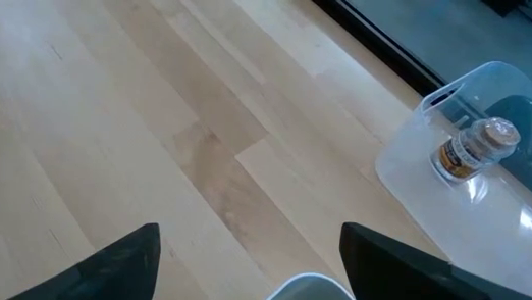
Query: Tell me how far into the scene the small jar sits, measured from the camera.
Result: 285 mm
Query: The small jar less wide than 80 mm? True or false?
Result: True
